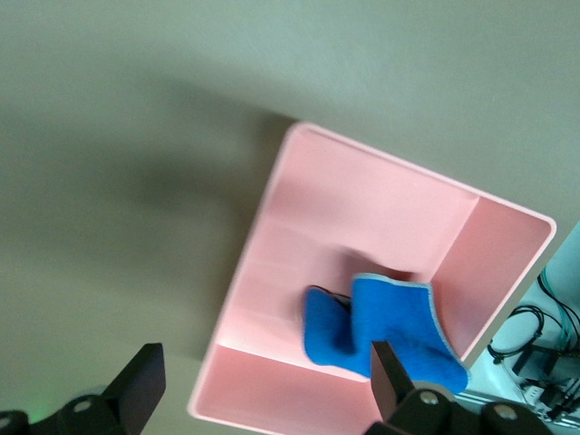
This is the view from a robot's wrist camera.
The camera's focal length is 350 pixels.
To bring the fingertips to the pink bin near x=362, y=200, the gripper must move 8.9 cm right, 5.4 cm up and 22.3 cm forward.
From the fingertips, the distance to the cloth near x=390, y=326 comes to 21.0 cm.
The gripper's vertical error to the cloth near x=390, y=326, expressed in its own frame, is 6.5 cm down.
